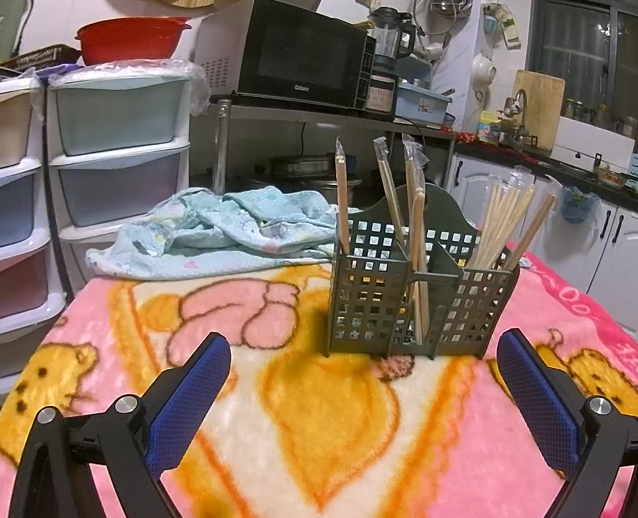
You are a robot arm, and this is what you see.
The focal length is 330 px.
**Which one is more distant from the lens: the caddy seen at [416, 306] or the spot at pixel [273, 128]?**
It would be the spot at pixel [273, 128].

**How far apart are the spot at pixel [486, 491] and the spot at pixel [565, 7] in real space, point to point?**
Best guess: 256.4 centimetres.

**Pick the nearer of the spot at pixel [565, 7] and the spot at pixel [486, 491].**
The spot at pixel [486, 491], it seems.

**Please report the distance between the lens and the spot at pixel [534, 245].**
Looks like 125.0 centimetres.

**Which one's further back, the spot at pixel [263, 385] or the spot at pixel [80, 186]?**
The farther one is the spot at pixel [80, 186].

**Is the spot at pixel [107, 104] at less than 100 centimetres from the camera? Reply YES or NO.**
YES

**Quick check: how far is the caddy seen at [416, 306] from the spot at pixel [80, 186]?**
Straight line: 69.2 centimetres.

